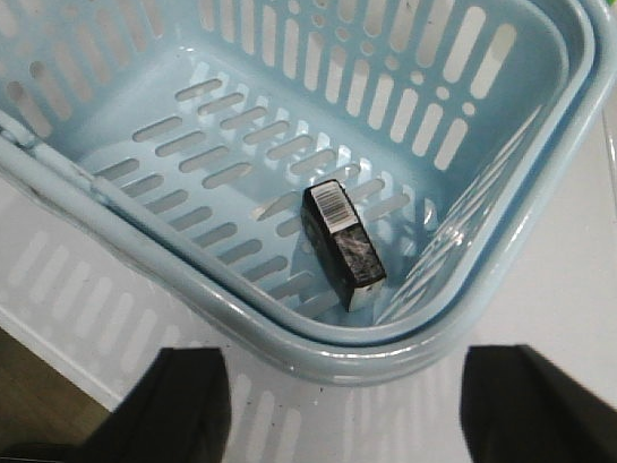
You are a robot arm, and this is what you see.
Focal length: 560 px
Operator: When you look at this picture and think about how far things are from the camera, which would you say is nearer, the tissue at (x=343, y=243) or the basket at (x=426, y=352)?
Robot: The basket
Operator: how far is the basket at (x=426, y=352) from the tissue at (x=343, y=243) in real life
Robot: ~154 millimeters
